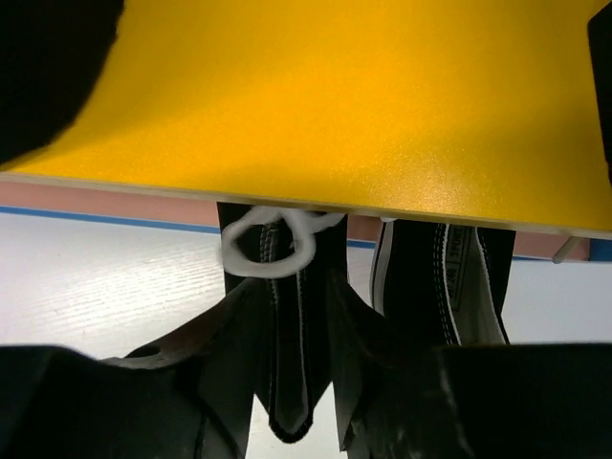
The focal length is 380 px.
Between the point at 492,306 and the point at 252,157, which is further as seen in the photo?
the point at 492,306

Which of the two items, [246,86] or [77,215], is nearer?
[246,86]

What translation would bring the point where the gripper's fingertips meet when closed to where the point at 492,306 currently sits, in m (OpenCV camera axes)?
(0.079, 0.010, 0.001)

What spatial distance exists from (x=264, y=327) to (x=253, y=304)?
1.08 inches

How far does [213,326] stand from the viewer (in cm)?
9.0

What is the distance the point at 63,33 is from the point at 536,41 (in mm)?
101

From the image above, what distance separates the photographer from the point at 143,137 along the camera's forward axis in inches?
3.29

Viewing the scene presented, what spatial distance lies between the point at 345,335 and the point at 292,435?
0.230 ft

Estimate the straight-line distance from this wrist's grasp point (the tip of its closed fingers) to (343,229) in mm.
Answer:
43

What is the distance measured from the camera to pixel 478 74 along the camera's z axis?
86 millimetres

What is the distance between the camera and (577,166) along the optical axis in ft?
0.277

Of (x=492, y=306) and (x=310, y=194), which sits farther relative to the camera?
(x=492, y=306)

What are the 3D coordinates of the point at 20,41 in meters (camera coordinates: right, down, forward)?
(-0.050, -0.033, 0.065)

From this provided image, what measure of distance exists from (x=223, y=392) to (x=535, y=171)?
0.269 feet

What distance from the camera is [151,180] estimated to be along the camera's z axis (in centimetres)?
8.3

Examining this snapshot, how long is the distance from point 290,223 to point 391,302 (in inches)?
2.89

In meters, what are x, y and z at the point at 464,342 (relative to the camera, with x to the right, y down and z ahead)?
(0.062, 0.044, 0.148)

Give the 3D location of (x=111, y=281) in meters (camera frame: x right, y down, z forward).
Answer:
(-0.184, 0.046, 0.352)

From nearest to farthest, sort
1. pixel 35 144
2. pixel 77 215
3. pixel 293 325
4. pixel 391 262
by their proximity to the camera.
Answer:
pixel 35 144 → pixel 293 325 → pixel 391 262 → pixel 77 215

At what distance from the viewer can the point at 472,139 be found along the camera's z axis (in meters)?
0.085

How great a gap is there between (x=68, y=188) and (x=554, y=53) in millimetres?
237

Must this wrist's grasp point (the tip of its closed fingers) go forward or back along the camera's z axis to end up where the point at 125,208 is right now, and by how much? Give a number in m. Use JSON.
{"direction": "forward", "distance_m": 0.071}

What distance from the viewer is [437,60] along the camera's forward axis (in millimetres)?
86

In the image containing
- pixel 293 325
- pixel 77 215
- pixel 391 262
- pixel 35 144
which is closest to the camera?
pixel 35 144

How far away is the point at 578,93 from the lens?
0.086 metres

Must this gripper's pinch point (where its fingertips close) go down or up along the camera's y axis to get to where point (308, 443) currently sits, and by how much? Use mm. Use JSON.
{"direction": "down", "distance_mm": 175}

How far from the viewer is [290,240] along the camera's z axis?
138mm
